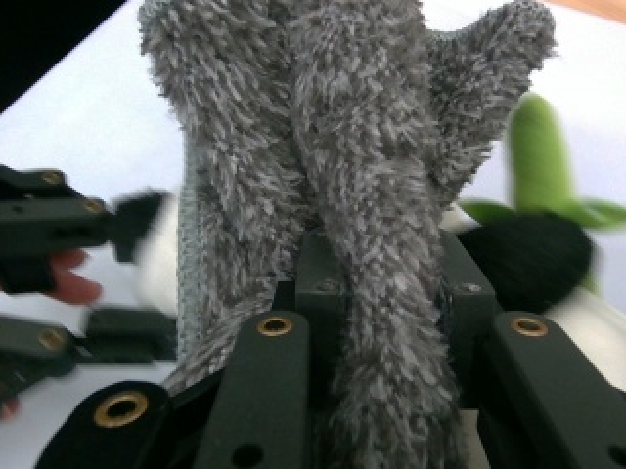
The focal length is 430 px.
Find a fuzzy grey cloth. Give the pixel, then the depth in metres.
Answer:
(339, 184), 0.085 metres

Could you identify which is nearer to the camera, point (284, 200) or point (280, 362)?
point (280, 362)

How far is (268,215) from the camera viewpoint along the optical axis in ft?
0.31

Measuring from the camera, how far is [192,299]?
0.10m

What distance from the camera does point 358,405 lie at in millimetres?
71

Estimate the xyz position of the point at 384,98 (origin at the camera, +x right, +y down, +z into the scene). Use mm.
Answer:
(15, -28, 86)

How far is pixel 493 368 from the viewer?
67mm

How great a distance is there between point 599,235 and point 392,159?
0.19 m

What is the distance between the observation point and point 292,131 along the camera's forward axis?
0.316 feet

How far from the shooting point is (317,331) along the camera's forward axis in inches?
3.03

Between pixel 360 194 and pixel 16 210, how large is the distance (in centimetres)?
13.9

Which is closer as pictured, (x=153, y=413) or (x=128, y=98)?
(x=153, y=413)

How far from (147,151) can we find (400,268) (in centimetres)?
29.4

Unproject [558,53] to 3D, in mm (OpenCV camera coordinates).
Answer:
(160, -118, 265)

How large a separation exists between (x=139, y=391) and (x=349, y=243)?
4.3 centimetres

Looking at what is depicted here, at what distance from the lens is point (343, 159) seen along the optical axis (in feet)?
0.28

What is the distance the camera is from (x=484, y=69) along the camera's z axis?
0.10m

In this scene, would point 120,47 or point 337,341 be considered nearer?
point 337,341
